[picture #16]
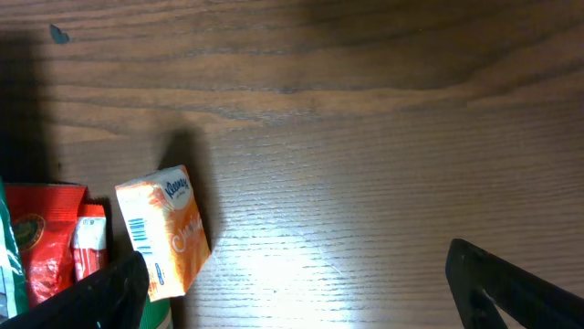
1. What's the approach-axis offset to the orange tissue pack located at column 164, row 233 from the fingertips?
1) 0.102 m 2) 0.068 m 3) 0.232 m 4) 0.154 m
2
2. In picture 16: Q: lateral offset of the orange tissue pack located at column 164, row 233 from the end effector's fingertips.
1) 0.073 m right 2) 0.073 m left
2
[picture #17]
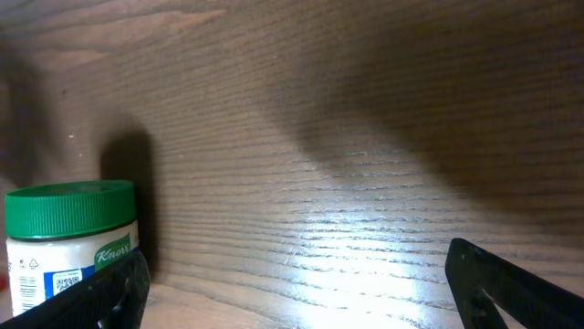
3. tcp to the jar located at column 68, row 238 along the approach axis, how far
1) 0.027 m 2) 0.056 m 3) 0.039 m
2
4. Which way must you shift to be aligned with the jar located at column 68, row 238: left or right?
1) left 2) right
1
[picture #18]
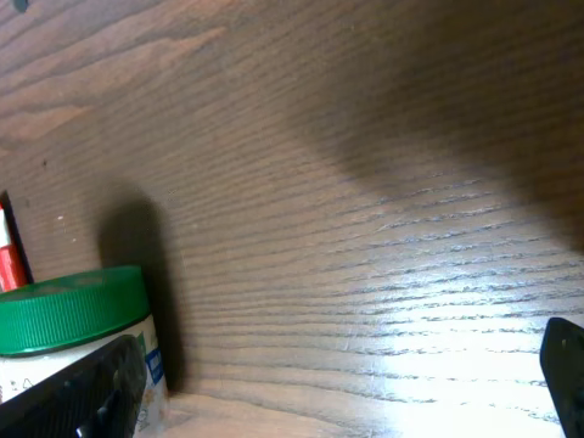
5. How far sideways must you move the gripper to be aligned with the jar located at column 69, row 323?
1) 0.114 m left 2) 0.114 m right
1
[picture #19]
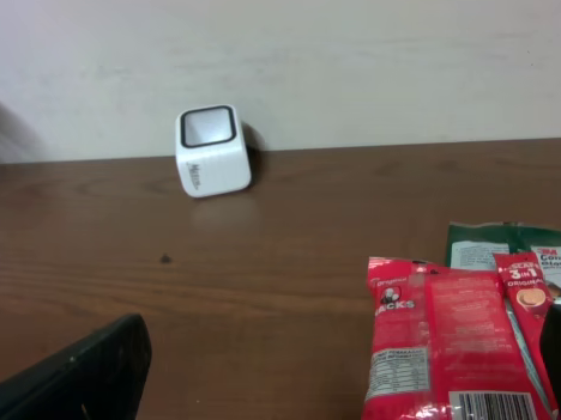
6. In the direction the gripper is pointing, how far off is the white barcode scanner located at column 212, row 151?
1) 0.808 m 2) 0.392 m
2
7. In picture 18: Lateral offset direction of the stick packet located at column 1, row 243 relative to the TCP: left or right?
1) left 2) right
1
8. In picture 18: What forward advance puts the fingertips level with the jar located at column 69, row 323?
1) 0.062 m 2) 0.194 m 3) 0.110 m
1
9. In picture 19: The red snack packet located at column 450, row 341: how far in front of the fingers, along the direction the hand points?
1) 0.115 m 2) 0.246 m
1
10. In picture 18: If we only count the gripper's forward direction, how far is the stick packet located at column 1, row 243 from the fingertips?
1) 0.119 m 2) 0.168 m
2
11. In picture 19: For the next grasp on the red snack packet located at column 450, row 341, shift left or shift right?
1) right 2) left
1
